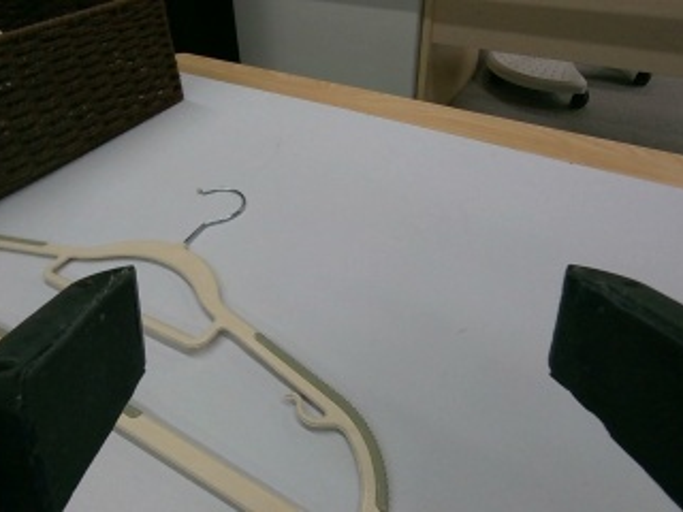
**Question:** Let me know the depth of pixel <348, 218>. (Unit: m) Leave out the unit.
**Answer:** 0.367

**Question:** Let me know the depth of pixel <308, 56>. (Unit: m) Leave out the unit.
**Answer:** 1.623

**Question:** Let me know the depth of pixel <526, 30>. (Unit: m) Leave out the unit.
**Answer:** 1.315

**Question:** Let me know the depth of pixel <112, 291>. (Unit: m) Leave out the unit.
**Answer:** 0.080

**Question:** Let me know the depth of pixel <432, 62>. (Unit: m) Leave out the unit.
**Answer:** 1.527

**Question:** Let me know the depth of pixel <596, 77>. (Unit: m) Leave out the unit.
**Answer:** 1.931

